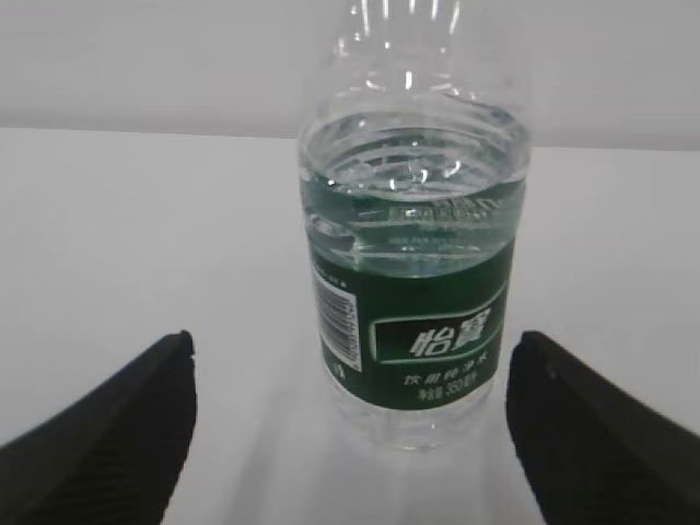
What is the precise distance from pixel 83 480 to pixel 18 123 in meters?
0.445

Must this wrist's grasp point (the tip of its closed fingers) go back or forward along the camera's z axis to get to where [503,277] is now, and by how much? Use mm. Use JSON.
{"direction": "forward", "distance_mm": 27}

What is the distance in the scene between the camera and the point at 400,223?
127 mm

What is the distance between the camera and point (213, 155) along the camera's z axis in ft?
1.196

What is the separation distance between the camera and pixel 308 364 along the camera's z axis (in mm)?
216

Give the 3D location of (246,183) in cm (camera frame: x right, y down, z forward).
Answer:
(-6.5, -3.7, 33.3)

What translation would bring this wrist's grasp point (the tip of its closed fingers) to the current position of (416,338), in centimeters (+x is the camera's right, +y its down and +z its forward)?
(1.8, 0.0, 2.4)

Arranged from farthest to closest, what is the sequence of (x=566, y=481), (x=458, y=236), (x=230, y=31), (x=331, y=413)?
(x=230, y=31) → (x=331, y=413) → (x=458, y=236) → (x=566, y=481)

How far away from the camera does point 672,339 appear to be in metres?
0.215

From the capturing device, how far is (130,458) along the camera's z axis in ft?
0.297

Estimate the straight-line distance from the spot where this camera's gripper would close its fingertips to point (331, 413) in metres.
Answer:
0.085

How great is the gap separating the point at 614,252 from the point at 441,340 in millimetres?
154

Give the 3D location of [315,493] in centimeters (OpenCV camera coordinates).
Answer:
(-1.2, 8.1, 17.3)

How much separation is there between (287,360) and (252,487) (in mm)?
53

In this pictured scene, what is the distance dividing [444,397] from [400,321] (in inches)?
1.43

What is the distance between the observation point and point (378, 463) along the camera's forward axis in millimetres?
181

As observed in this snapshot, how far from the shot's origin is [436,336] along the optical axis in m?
0.145

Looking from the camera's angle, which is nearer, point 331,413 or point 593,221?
point 331,413

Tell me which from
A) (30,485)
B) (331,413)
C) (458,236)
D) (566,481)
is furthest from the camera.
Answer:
(331,413)

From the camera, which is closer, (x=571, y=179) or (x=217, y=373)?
(x=217, y=373)

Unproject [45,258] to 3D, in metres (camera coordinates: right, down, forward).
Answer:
(-0.161, 0.008, 0.284)

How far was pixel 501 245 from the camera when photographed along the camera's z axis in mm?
139

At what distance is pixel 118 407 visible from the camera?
88mm

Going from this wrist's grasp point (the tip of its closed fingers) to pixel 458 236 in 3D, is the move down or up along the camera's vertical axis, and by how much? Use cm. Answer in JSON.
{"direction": "up", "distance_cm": 2.7}

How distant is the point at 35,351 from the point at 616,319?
246mm

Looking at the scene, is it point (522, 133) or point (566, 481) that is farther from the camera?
point (522, 133)

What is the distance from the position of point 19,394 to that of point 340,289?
15.4cm
